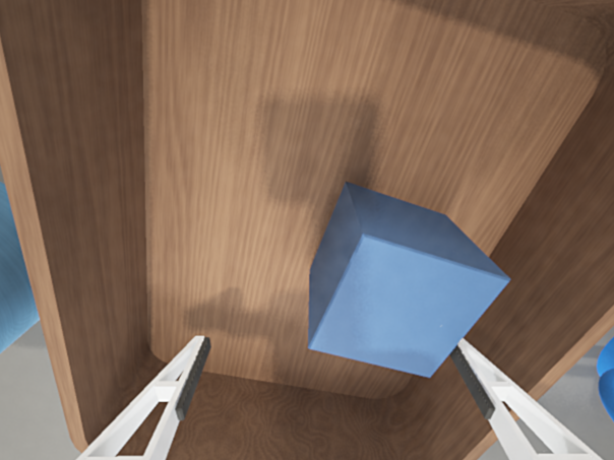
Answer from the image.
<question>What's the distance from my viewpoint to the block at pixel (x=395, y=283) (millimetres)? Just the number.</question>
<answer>81</answer>
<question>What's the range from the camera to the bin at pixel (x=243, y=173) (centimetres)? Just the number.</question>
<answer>11.4</answer>
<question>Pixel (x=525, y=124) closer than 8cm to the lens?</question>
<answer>nope</answer>
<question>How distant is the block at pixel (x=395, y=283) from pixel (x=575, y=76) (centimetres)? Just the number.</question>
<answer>9.7</answer>
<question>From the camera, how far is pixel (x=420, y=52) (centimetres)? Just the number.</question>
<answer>9.4</answer>
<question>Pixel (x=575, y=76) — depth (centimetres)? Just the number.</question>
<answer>9.7</answer>
